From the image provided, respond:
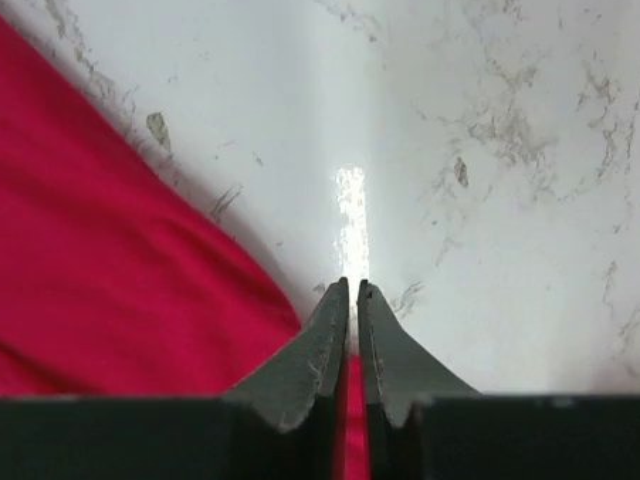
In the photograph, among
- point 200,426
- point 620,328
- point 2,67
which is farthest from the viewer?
point 620,328

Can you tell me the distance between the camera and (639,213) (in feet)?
0.827

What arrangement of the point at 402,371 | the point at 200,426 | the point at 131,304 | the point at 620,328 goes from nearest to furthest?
1. the point at 200,426
2. the point at 402,371
3. the point at 131,304
4. the point at 620,328

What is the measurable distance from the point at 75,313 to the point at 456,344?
0.170m

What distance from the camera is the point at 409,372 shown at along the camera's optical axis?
0.285 feet

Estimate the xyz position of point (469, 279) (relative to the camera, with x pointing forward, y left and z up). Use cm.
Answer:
(25.5, -6.9, -1.8)

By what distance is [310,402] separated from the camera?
0.075 meters

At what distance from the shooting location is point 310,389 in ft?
0.268

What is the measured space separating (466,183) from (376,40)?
73mm

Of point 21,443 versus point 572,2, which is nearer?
point 21,443

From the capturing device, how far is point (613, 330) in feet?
0.880

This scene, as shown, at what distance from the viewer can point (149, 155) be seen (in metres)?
0.230

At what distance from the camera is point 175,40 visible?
0.716 ft

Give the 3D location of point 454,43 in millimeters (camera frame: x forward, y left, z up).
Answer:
(225, -56, 82)

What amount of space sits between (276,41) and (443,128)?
0.258ft

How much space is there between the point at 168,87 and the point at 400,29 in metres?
0.097

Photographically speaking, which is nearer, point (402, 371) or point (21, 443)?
point (21, 443)

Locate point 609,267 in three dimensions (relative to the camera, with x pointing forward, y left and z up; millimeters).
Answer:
(258, -140, -14)

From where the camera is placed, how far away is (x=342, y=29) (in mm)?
221

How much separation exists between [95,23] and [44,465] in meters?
0.216

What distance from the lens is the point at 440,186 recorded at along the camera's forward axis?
242 millimetres

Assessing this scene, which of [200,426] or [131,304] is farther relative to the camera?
[131,304]

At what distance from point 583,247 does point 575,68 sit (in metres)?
0.083
